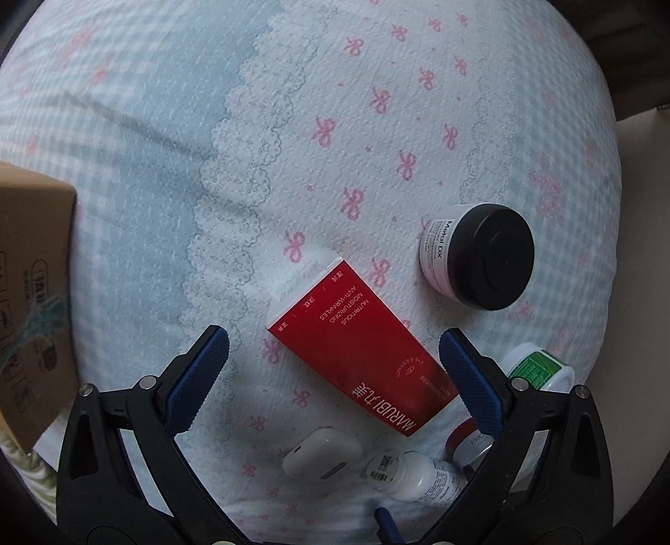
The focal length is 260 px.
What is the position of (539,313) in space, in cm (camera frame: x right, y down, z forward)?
(16.2, 4.5, 15.6)

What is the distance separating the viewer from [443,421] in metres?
0.157

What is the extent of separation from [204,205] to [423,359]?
0.123 meters

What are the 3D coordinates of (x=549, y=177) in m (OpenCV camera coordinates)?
(0.164, -0.061, 0.142)

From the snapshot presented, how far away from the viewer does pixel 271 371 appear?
0.421 feet

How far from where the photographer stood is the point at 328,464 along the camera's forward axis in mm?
133

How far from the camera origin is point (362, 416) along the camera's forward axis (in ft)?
0.468

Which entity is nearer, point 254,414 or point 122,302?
point 122,302

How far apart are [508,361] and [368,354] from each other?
0.416ft

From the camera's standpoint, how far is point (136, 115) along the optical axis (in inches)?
3.66

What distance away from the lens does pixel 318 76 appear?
4.28 inches

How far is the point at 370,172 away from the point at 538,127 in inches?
5.99

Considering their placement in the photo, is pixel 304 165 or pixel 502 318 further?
pixel 502 318

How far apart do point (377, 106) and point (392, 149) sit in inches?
0.97

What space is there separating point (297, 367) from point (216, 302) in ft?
0.182

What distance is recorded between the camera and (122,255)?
10.5cm

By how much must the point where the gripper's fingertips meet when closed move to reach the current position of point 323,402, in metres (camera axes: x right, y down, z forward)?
(-0.007, 0.052, 0.006)

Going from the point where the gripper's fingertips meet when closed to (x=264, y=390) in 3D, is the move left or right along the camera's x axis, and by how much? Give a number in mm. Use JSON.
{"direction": "left", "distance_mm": 41}

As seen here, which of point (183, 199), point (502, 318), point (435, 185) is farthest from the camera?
point (502, 318)

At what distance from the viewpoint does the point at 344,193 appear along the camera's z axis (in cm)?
12.1

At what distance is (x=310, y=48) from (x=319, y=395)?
7.67 inches

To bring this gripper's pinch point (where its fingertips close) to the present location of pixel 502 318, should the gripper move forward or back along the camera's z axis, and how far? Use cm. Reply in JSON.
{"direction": "forward", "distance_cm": 1.9}

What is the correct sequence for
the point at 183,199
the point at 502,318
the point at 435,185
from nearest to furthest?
the point at 183,199
the point at 435,185
the point at 502,318

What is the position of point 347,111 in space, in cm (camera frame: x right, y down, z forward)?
(0.6, -7.2, 11.5)

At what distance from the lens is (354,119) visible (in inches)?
4.56

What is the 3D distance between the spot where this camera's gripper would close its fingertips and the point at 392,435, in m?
0.104

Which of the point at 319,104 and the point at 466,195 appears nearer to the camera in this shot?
the point at 319,104
